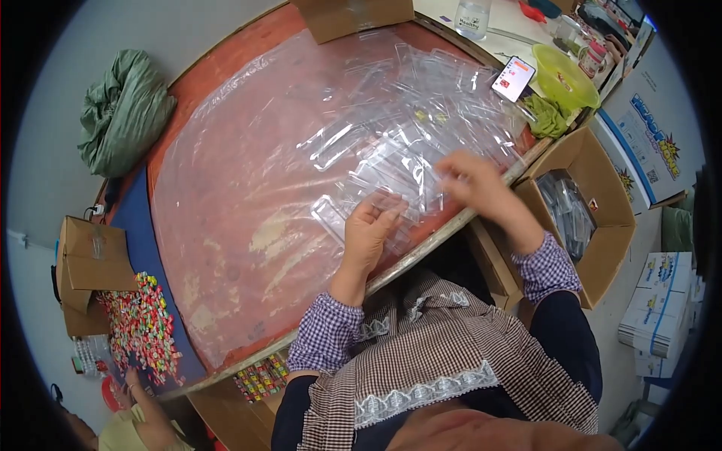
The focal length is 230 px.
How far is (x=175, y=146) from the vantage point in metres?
0.549

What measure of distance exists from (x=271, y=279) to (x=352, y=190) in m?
0.237

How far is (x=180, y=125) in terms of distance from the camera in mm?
570

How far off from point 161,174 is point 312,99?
562mm

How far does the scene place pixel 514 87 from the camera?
408 mm

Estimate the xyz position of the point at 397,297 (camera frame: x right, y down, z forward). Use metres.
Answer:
(0.088, 0.173, 0.520)

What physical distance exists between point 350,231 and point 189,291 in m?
0.465

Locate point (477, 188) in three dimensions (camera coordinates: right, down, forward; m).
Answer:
(0.148, -0.045, 0.262)

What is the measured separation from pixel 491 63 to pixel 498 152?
317 mm

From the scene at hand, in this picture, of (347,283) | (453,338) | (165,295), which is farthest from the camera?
(165,295)

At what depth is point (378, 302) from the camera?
0.507 meters

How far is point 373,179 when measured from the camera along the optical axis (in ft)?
1.365

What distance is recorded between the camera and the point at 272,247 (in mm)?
438

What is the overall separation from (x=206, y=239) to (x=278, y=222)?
0.213m

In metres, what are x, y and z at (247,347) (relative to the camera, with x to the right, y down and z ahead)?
(-0.247, 0.271, 0.410)

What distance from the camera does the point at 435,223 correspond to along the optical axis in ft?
1.297

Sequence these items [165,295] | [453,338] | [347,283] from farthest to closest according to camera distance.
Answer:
[165,295], [347,283], [453,338]

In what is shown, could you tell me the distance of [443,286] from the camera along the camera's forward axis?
45.8cm

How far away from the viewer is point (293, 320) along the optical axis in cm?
40.6

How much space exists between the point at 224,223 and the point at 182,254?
17.2 centimetres

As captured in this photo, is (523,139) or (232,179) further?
(232,179)

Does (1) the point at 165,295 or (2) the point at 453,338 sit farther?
(1) the point at 165,295
